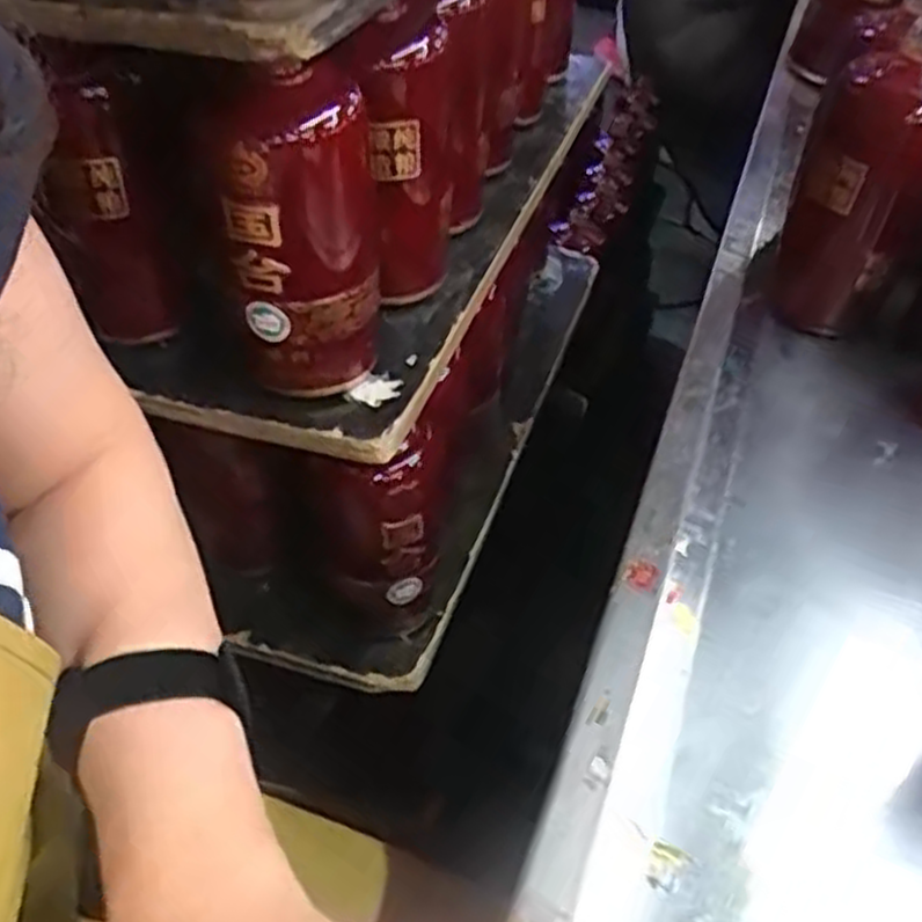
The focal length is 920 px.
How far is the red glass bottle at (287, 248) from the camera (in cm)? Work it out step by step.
Edges: (273, 65), (313, 397)
True size ≈ 17.3 cm
Apparent size = √((313 - 273)² + (397 - 65)²) = 334 px
Distance = focal length · true size / apparent size = 920 · 17.3 / 334 = 47.7 cm
